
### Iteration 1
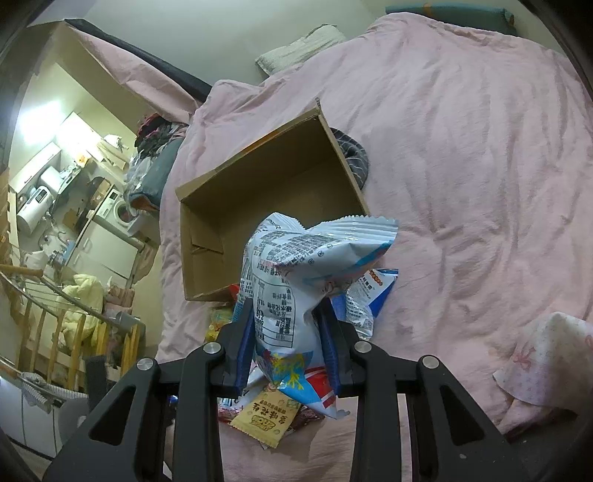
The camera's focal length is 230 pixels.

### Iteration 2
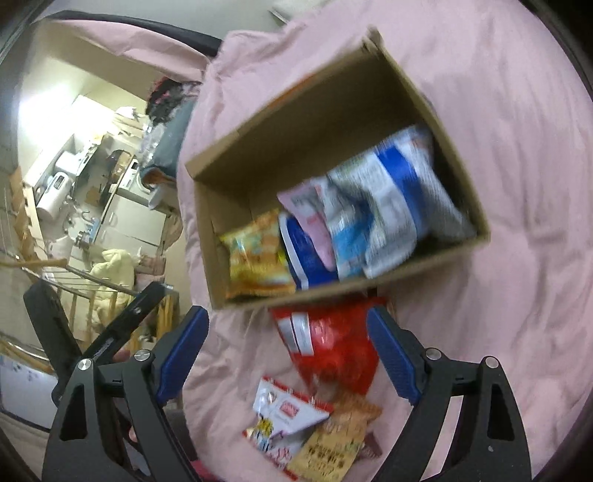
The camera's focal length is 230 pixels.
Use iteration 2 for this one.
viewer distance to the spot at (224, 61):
652 millimetres.
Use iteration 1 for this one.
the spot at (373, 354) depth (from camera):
70 millimetres.
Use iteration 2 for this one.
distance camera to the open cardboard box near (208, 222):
281 millimetres.
